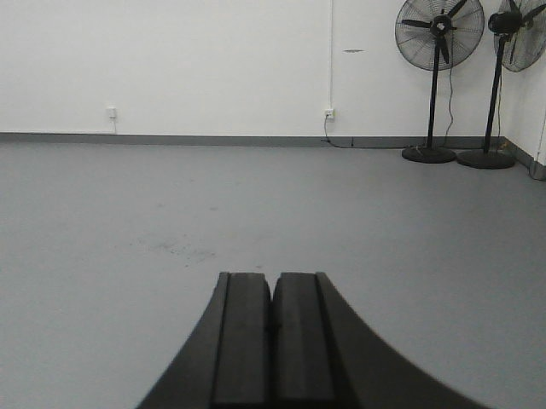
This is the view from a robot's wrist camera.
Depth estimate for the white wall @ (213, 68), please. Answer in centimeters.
I'd say 361.9 cm.

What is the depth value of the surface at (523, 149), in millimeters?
It's roughly 2985 mm from the lens.

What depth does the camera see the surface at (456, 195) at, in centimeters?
It's about 253.5 cm away.

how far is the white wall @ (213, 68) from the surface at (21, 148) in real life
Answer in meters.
About 2.014 m apart.

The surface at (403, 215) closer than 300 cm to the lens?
yes

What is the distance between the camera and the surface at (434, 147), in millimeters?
About 3358 mm from the camera.

